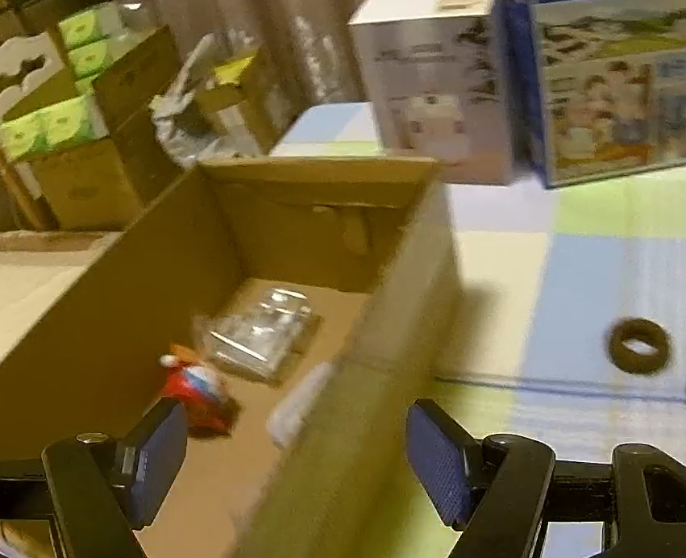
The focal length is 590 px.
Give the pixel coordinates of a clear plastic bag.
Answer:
[262,335]

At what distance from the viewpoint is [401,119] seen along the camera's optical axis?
585 millimetres

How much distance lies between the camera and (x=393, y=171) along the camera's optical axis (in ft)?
1.369

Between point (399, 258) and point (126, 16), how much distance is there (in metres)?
1.365

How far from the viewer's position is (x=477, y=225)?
0.553 m

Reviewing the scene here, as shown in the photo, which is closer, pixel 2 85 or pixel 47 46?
pixel 2 85

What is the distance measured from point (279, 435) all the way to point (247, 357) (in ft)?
0.382

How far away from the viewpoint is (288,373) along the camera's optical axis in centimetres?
45.9

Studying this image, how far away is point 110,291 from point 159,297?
0.054m

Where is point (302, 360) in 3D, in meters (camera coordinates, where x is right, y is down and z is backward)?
(-0.031, 0.064, -0.467)

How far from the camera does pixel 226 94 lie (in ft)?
3.841

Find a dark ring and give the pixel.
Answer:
[641, 347]

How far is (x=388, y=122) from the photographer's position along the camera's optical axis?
23.36 inches

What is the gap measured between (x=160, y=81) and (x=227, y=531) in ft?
3.968

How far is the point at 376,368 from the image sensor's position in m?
0.316

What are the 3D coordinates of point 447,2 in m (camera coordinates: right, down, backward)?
(0.100, -0.253, -0.509)

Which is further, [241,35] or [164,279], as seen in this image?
[241,35]

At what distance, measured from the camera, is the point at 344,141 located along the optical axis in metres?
0.741

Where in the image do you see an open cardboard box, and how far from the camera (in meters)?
[153, 242], 0.453 meters

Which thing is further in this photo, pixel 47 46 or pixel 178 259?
pixel 47 46
